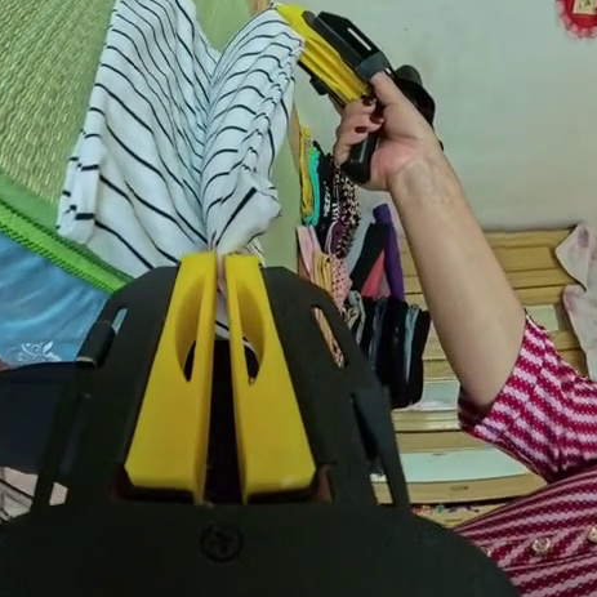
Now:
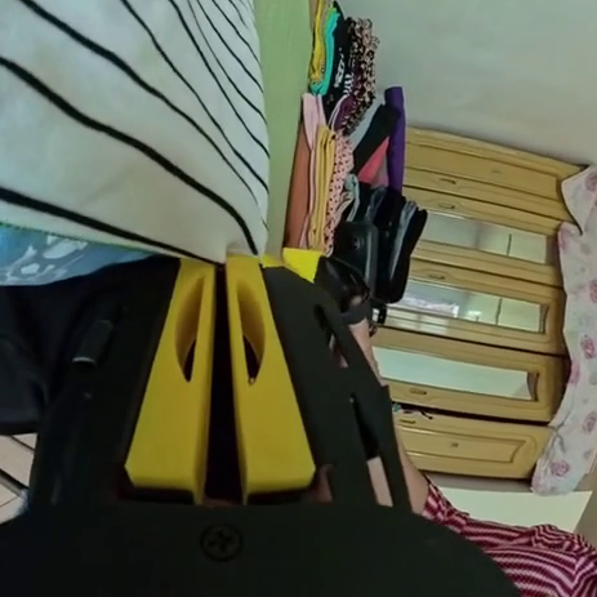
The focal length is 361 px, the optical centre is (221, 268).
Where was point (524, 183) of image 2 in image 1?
[519, 262]
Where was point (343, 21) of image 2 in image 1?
[324, 157]
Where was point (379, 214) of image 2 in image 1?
[385, 323]
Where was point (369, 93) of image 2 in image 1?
[354, 216]
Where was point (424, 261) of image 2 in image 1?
[438, 360]
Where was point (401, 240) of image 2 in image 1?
[410, 343]
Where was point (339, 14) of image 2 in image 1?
[320, 152]
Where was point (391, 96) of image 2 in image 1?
[378, 214]
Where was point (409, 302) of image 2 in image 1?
[432, 405]
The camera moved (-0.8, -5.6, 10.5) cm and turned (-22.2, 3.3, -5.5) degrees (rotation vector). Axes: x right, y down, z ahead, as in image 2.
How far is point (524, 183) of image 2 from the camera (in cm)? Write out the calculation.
Same point in image 1: (519, 262)
Lens distortion: too large to triangulate
Depth by eye ~ 142.7 cm
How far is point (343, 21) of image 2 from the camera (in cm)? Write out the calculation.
Same point in image 1: (324, 157)
Lens distortion: too large to triangulate
Depth by eye ~ 92.6 cm
